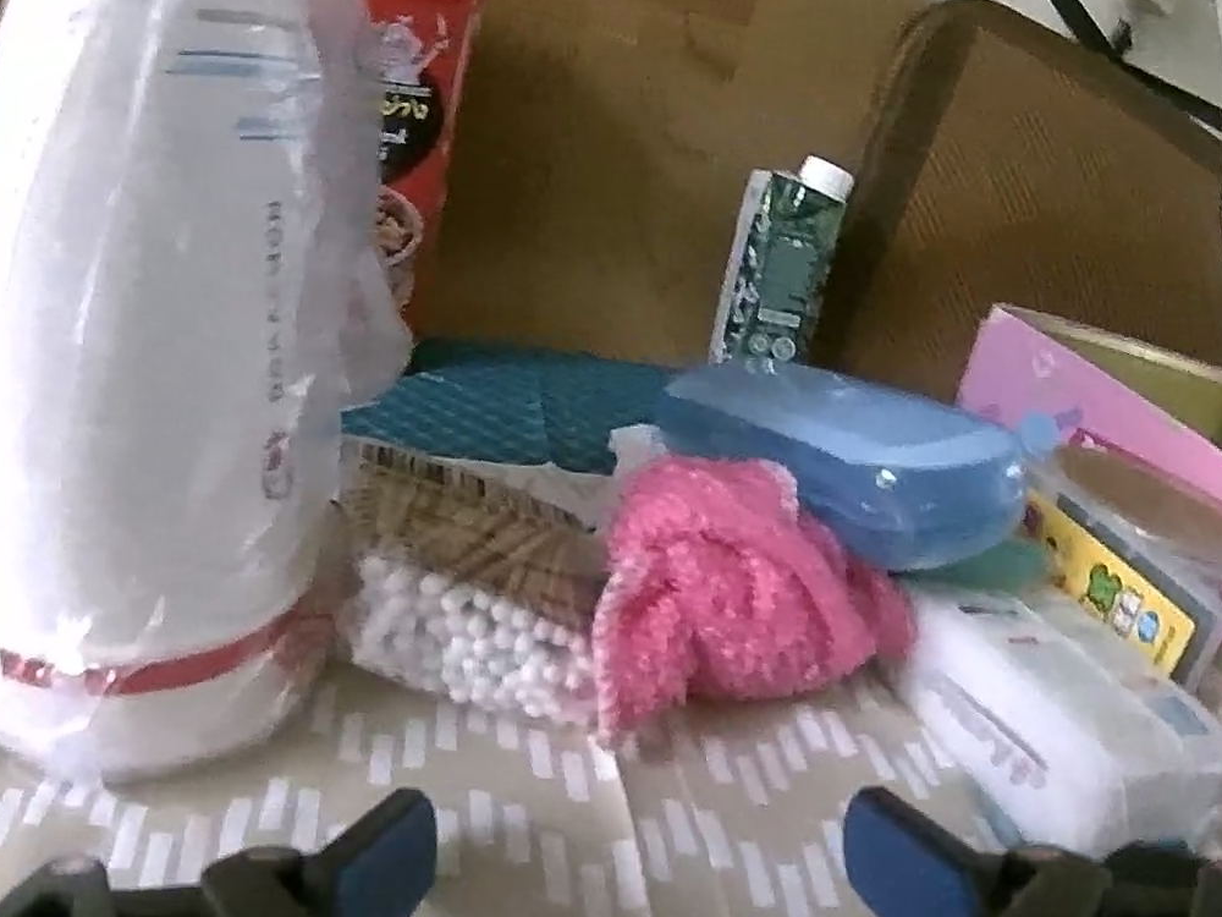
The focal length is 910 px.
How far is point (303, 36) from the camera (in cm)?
12.3
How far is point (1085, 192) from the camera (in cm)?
47.9
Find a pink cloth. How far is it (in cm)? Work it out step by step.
Position in the image: (728, 594)
Edge pixels: (707, 461), (763, 699)
Size in pixels = sqrt((763 - 707)**2 + (699 - 461)**2) = 244 px
Actual size ~ 5.4 cm
Distance = focal length * actual size / size in pixels = 910 * 5.4 / 244 = 20.1 cm
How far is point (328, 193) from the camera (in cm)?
14.5
